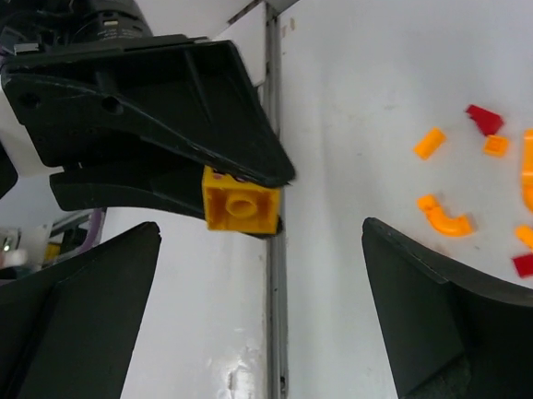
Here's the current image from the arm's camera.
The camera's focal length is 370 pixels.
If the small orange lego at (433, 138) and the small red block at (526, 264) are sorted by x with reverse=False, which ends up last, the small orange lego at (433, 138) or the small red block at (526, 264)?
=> The small red block
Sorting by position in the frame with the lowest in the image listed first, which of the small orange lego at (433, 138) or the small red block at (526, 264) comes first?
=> The small red block
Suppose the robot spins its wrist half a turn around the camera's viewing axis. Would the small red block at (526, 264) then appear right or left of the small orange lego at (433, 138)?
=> Left
